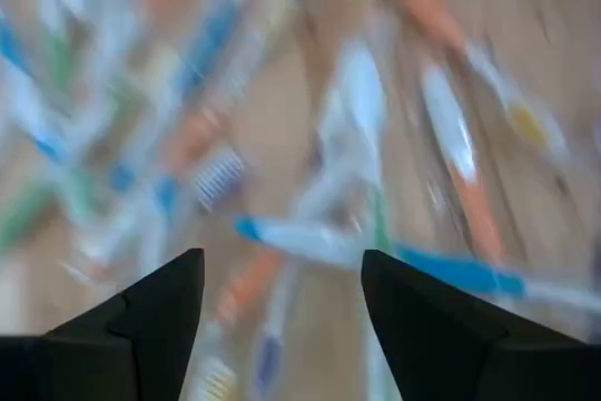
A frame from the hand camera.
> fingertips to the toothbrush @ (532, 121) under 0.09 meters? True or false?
false
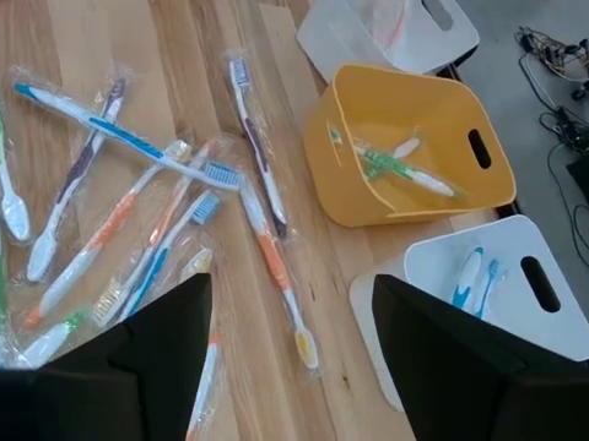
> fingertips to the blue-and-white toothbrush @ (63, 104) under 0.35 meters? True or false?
true
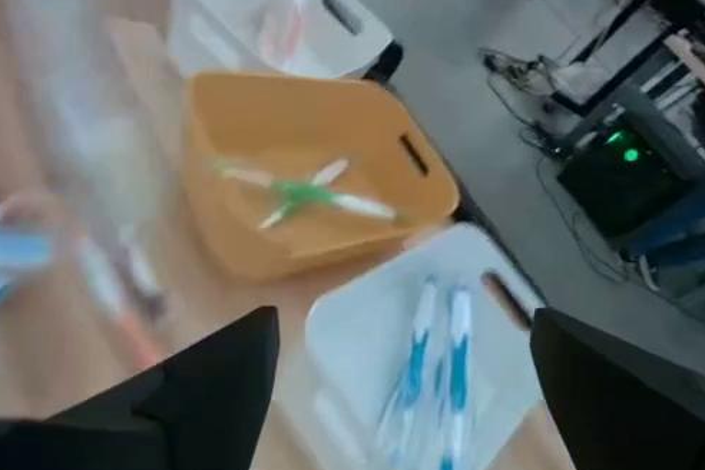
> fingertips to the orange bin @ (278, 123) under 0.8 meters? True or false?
true
